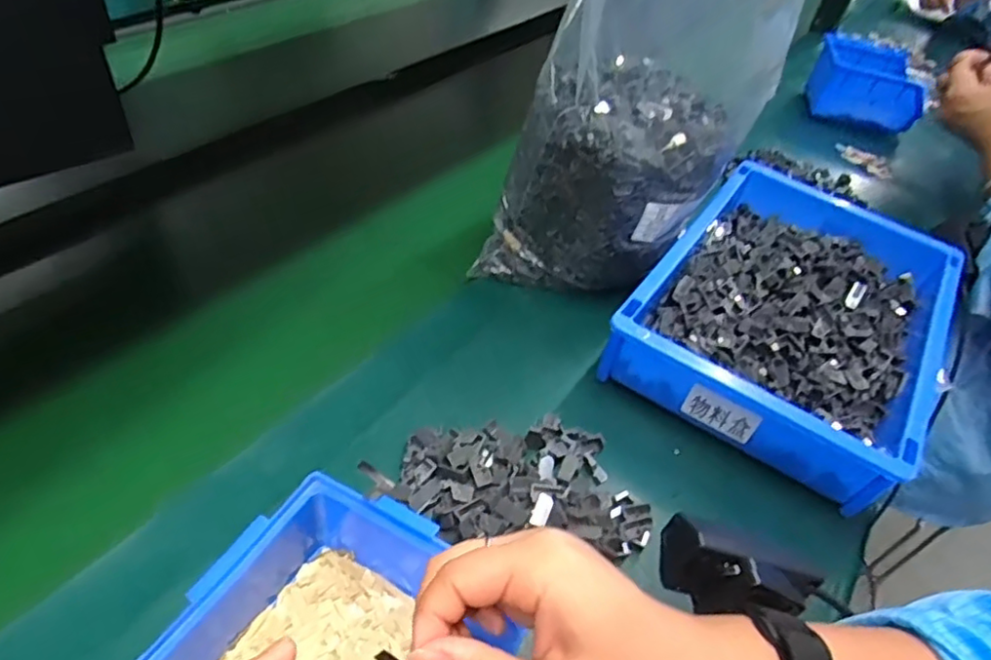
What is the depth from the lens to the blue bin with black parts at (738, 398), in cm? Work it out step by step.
Opposite edges: (622, 304), (919, 467)
Actual span across the line of sight ≈ 27.7 cm
Span in pixels = √((919 − 622)² + (467 − 304)²) = 339 px
Focal length ≈ 630 px
Depth = focal length × actual span / span in pixels = 630 × 27.7 / 339 = 51.5 cm
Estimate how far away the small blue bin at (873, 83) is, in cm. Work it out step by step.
Opposite edges: (811, 72), (927, 96)
Actual span across the line of sight ≈ 15.8 cm
Span in pixels = √((927 − 811)² + (96 − 72)²) = 118 px
Depth = focal length × actual span / span in pixels = 630 × 15.8 / 118 = 84.4 cm
